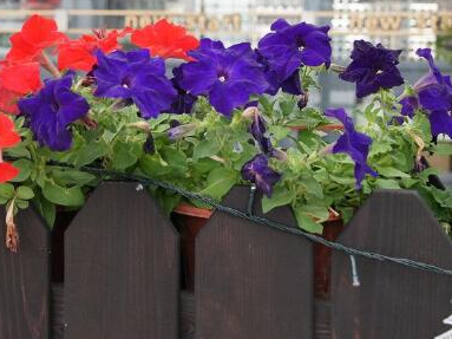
Operator: The purple flower seen at column 223, row 75 to pixel column 393, row 219, how far? Tell me briefly.
Robot: 18.6 centimetres or so.
Operator: Pixel column 282, row 225 to pixel column 286, row 108, how far? Tell me briefly.
Robot: 13.8 centimetres or so.
Operator: I want to know how far the purple flower seen at column 223, row 75 is from the camera. Tell me briefly.
Robot: Estimated at 105.9 centimetres.
Operator: How far away from the viewer does pixel column 253, row 202 sit? Tell me briefly.
Robot: Its depth is about 106.1 centimetres.
Operator: How far off is pixel column 286, row 108 from whoever took this picture? Tell me briefly.
Robot: Approximately 114.5 centimetres.
Operator: Guess how far pixel column 282, row 225 is from the lens. Tell me briefly.
Robot: 105.0 centimetres or so.
